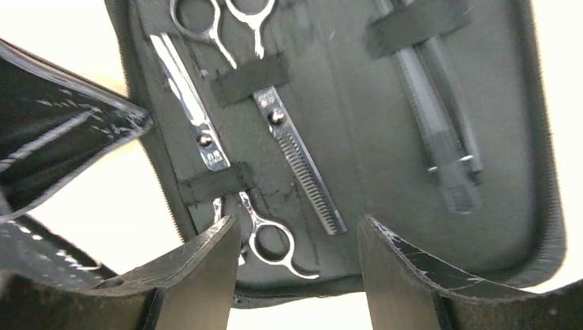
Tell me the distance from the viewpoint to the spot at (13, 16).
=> 19.5 centimetres.
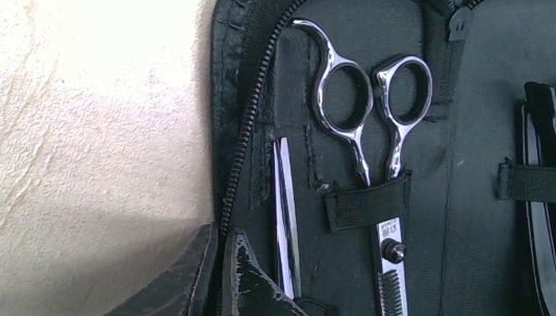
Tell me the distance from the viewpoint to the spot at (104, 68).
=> 12.2 centimetres.
